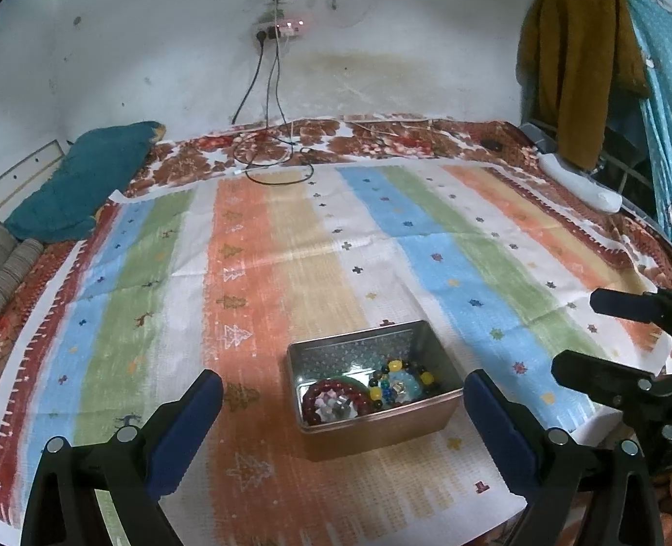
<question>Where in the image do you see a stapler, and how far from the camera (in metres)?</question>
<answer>I'd need a view that shows the stapler, and this one doesn't.</answer>
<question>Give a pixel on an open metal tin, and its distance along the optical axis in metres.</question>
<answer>(x=427, y=410), 0.217 m</answer>
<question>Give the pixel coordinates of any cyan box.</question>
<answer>I can't find the cyan box in this picture.</answer>
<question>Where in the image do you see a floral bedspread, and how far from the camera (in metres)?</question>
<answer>(x=386, y=134), 0.999 m</answer>
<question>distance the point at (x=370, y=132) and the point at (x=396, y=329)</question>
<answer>0.916 m</answer>
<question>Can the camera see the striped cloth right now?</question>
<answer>yes</answer>
